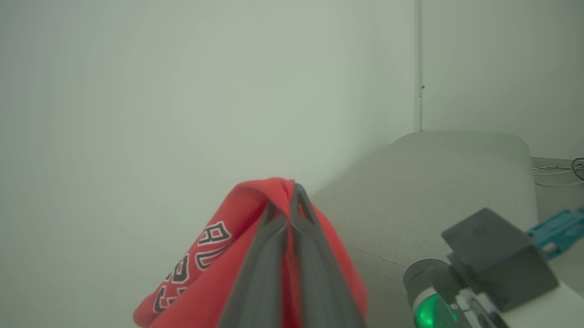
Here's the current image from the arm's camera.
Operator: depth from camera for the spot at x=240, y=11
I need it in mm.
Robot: 579 mm.
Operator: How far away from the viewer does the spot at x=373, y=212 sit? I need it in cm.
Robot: 58.2 cm.
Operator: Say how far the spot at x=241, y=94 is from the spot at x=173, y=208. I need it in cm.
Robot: 35.7 cm.
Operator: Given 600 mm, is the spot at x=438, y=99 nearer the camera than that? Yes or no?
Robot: No.
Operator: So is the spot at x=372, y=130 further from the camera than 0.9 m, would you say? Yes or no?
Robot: Yes.
